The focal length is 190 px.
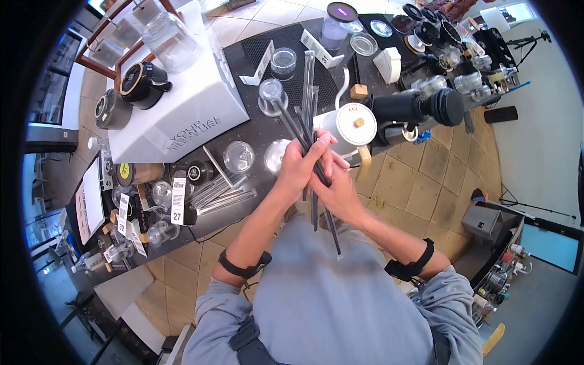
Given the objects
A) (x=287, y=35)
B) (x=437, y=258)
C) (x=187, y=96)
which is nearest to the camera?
(x=187, y=96)

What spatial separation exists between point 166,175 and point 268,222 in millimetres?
488

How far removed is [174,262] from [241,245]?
5.424 ft

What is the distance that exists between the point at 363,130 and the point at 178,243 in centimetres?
73.1

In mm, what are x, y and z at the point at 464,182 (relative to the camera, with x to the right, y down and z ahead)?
(2016, -30, 1783)

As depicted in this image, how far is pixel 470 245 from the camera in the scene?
192.1cm

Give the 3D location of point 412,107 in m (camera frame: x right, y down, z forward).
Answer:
(0.266, -0.196, 0.393)

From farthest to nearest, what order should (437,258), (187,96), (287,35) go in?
(287,35) > (437,258) > (187,96)

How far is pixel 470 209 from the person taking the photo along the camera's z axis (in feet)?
5.84

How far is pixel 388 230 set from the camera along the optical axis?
0.32m

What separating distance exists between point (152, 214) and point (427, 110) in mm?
964

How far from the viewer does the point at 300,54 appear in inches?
21.99

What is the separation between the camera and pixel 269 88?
0.44 m

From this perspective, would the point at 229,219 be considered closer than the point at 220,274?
No

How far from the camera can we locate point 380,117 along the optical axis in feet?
1.82

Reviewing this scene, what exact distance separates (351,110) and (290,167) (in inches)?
9.10

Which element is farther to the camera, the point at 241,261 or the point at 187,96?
the point at 241,261

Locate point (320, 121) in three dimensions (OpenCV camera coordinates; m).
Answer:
(0.039, -0.185, 0.531)

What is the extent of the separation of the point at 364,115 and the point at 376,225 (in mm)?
259

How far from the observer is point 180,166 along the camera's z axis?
530 mm

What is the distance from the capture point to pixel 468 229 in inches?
66.57

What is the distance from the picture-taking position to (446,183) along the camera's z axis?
1751mm

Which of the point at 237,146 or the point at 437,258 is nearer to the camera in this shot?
the point at 437,258
